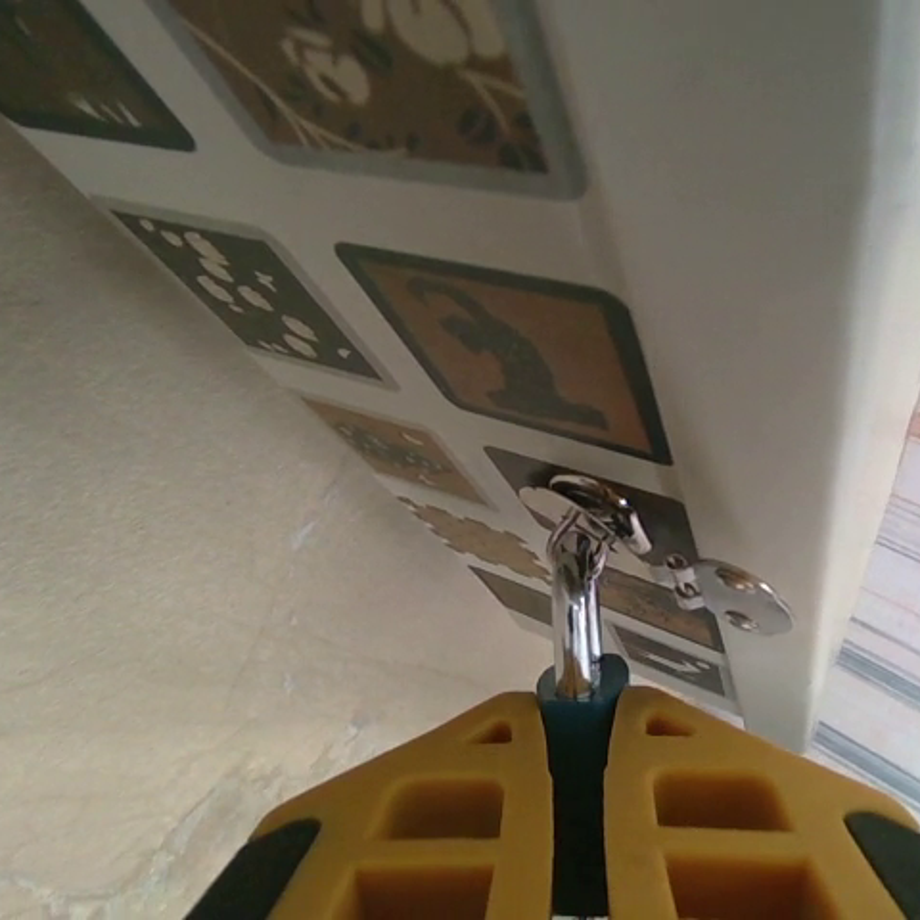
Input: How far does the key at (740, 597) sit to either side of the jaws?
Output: Roughly 2.1 centimeters to the right for the key at (740, 597).
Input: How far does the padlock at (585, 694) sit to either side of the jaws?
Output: Roughly 0.1 centimeters to the right for the padlock at (585, 694).
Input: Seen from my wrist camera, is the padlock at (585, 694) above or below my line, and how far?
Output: About 1.0 centimeters up.
